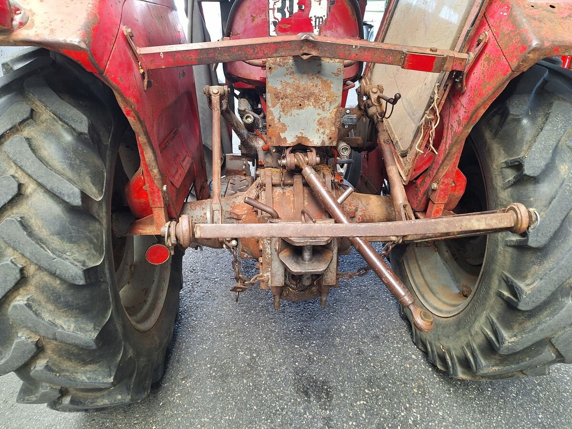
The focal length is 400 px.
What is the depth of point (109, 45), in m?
0.96
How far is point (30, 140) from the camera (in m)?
0.97
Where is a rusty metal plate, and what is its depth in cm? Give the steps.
Position in the image: (302, 100)
Endpoints: (299, 143), (307, 59)
Apparent span = sqrt((307 - 299)^2 + (143 - 59)^2) = 84 px
Physical span ≈ 27.8 cm
Depth = focal length * physical span / apparent span = 400 * 27.8 / 84 = 132.4 cm
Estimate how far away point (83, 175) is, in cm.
101.2
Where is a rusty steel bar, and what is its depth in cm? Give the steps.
Position in the image: (296, 49)
Endpoints: (131, 46), (468, 56)
Apparent span = sqrt((468 - 131)^2 + (56 - 46)^2) = 337 px
Physical span ≈ 88.0 cm
Depth = focal length * physical span / apparent span = 400 * 88.0 / 337 = 104.5 cm
